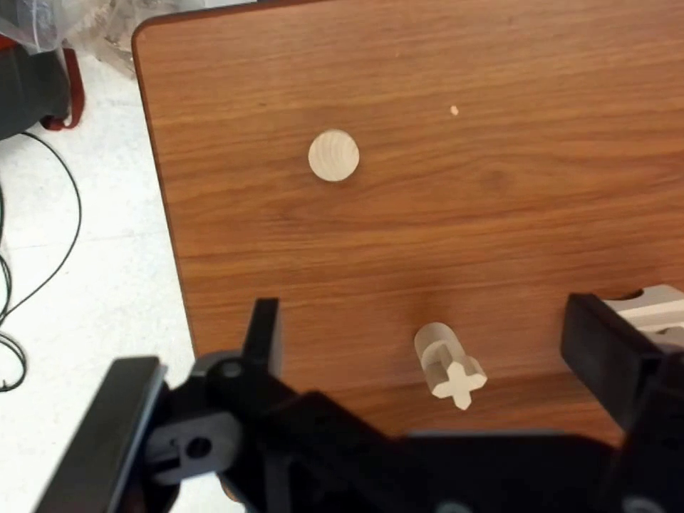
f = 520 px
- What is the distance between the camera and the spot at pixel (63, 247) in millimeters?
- 1136 millimetres.
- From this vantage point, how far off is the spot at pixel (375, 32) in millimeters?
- The spot at pixel (375, 32) sits about 307 millimetres away.
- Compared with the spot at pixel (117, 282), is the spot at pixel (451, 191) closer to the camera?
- Yep.
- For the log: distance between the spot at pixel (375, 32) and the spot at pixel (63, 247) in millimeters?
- The distance is about 1045 millimetres.
